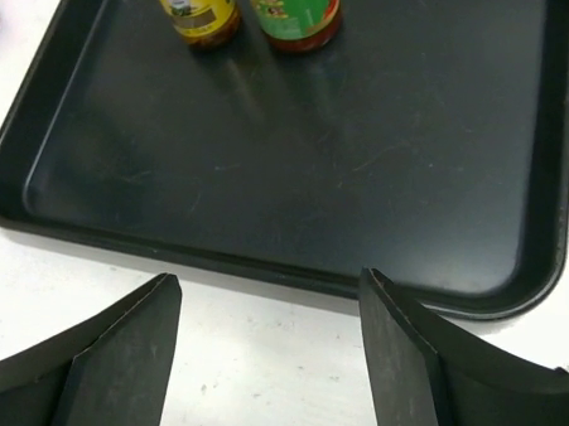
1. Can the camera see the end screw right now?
no
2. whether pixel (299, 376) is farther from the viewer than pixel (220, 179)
no
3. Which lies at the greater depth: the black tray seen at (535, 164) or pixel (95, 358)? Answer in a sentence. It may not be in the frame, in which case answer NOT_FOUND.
Given the black tray seen at (535, 164) and pixel (95, 358), the farther one from the lens is the black tray seen at (535, 164).
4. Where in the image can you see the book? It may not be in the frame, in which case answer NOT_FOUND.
NOT_FOUND
